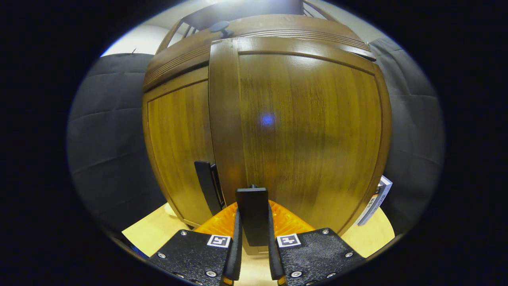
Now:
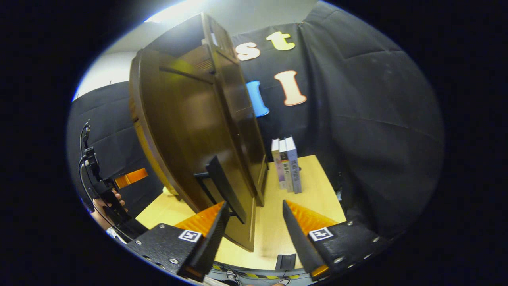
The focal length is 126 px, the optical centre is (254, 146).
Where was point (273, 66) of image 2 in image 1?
hidden
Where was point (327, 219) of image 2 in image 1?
on the gripper
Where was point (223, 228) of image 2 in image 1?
on the gripper
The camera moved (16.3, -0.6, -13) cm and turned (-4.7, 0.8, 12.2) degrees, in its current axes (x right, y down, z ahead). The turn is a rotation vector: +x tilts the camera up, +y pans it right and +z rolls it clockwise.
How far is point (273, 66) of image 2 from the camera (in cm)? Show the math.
In image 1: hidden, so can't triangulate
Depth ≈ 74.6 cm
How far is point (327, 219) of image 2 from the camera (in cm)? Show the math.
In image 1: it moves with the camera, so can't triangulate
Depth ≈ 8.1 cm
